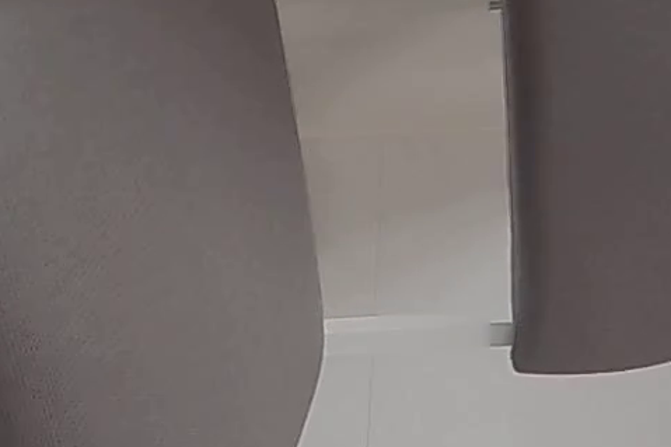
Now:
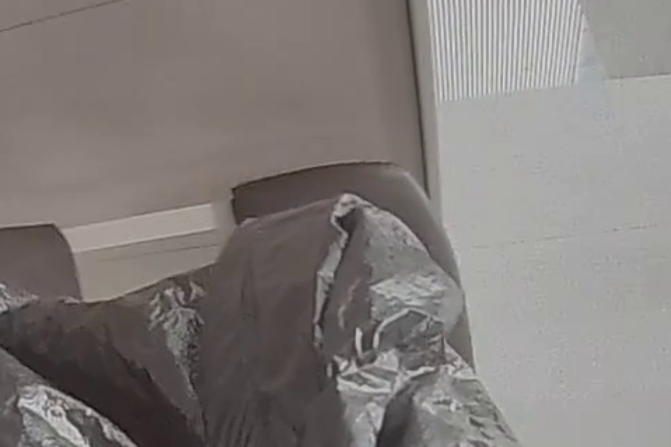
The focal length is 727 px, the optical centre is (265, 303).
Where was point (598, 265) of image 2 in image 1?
out of view
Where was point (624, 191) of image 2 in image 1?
out of view
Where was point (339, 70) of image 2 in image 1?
out of view
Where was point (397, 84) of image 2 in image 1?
out of view
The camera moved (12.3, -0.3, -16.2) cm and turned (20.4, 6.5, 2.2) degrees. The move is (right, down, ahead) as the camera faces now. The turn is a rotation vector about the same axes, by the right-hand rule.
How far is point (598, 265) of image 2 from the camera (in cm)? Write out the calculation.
Match in image 1: out of view, so can't triangulate
Depth ≈ 120.6 cm
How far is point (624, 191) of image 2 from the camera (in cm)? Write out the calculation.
Match in image 1: out of view, so can't triangulate
Depth ≈ 126.1 cm
